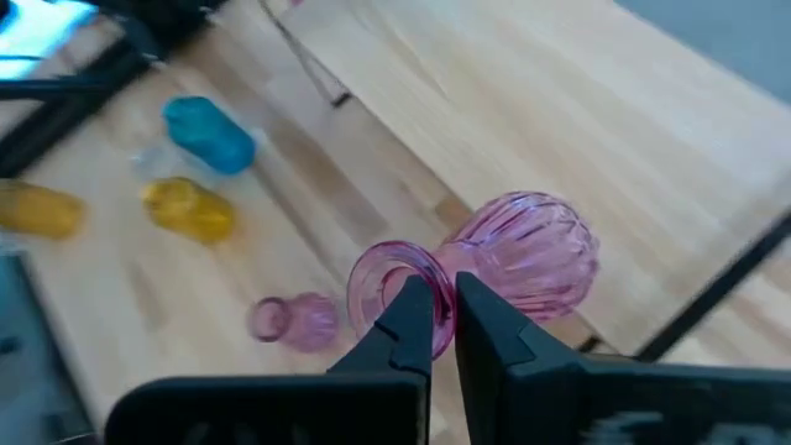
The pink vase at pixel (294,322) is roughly 1.9 inches across.
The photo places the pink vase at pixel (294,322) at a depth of 14.2 inches.
